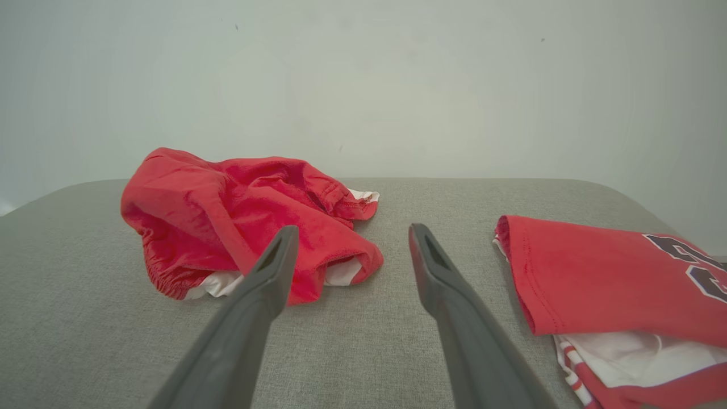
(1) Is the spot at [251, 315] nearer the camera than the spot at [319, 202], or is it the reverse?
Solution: The spot at [251, 315] is in front.
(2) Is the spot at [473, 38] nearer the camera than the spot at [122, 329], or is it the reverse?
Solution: The spot at [122, 329] is in front.
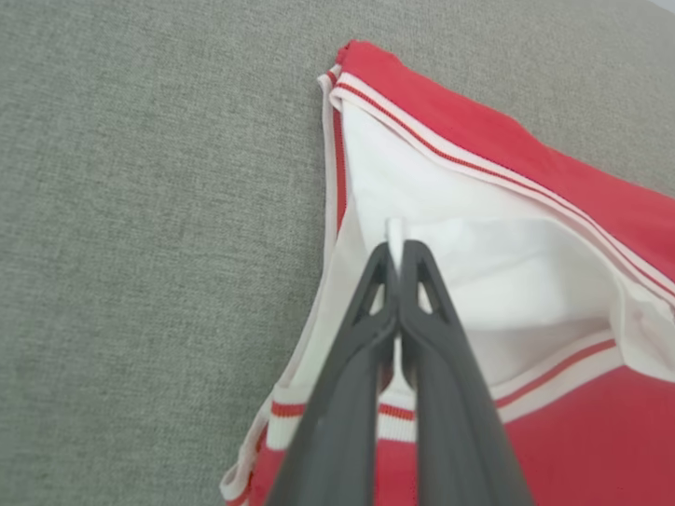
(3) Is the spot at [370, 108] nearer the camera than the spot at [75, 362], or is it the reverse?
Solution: The spot at [75, 362] is in front.
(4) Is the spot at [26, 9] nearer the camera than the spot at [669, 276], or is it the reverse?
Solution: The spot at [26, 9] is in front.
